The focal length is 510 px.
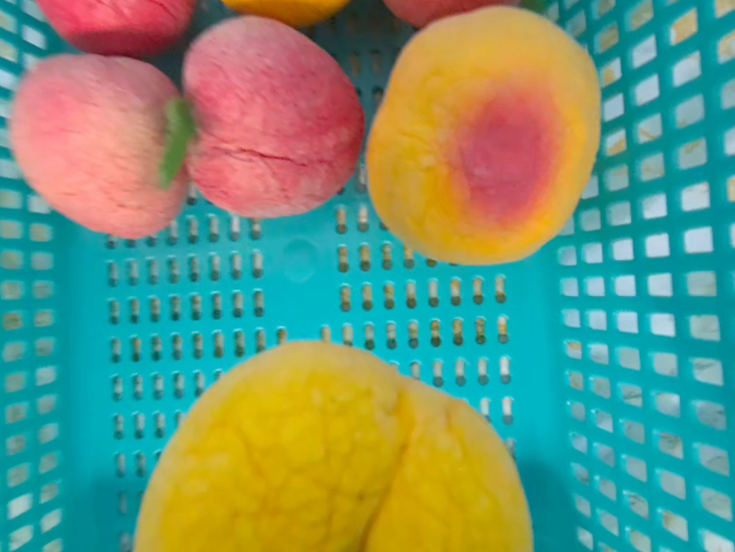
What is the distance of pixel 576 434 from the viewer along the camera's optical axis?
19.8 cm

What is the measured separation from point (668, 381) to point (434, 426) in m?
0.114

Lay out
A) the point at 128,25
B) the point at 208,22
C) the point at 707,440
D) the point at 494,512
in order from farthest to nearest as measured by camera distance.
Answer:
the point at 208,22
the point at 128,25
the point at 707,440
the point at 494,512

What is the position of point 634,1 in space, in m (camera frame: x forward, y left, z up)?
(0.164, -0.079, 0.077)

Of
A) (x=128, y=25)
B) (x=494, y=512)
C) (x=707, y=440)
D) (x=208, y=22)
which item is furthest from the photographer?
(x=208, y=22)

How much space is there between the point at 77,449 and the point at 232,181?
12.9cm

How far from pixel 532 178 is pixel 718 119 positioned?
0.045m

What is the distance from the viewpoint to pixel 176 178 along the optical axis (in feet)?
0.547

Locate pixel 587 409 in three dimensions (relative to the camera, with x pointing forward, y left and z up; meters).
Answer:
(0.190, -0.077, -0.045)

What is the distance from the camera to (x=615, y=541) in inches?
7.07

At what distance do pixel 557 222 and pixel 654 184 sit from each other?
29mm

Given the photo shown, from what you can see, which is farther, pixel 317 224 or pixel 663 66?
pixel 317 224

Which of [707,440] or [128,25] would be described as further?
[128,25]

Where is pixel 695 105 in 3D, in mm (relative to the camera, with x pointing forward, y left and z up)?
(147, -86, 42)

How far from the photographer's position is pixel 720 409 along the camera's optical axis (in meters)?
0.147

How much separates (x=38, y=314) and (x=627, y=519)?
21.9cm

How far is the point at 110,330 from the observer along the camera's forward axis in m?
0.202

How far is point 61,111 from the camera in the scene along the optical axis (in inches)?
5.74

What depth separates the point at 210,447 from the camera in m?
0.068

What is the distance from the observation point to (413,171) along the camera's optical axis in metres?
0.151

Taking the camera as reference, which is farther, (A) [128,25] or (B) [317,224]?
(B) [317,224]

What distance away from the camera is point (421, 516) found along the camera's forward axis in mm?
69

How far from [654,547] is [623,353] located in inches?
2.17
